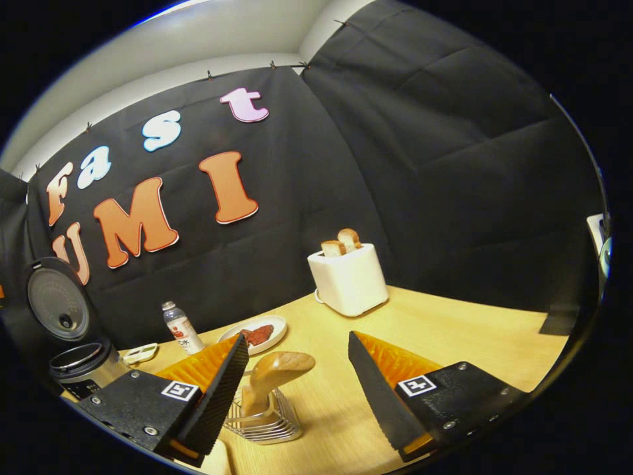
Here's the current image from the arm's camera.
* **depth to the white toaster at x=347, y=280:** 16.9 in
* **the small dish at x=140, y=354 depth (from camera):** 16.6 in
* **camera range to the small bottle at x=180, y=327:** 15.4 in
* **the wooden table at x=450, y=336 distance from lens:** 10.1 in
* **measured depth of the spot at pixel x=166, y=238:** 23.8 in
